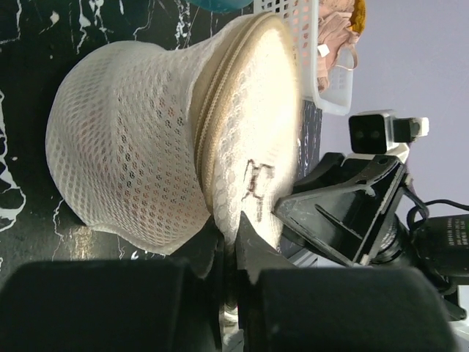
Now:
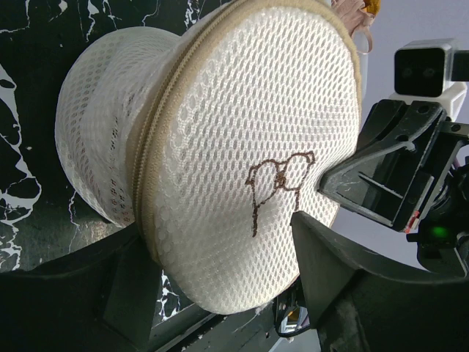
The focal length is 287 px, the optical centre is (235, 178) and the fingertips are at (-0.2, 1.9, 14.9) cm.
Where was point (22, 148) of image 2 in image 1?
[7, 158]
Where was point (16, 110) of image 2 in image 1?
[3, 120]
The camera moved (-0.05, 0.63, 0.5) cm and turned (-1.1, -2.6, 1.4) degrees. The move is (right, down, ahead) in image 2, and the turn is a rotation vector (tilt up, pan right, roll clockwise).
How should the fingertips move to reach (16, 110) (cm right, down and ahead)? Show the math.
Same point in image 1: (3, 120)
Lens distortion: small
With the camera's turn undone = (3, 120) rotated by (1.1, 2.6, -1.4) degrees = (22, 122)
Shift in y = 122 - 110 = 12 px
Pixels from centre = 122 - 178 = -56 px
Depth = (focal length · move down - pixels from centre · move ahead) / shift = (287 · 0.63 - (-56) · 0.5) / 12 = (180.81 - (-28)) / 12 = 208.81 / 12 = 17.4 cm
Right of the camera ≈ -13.5 cm
Down from the camera ≈ -4.2 cm
Offset = (right, down, depth) - fingertips = (-13.5, -4.2, 17.4) - (-0.2, 1.9, 14.9) = (-13.3, -6.1, 2.5) cm
Between the fingers? no
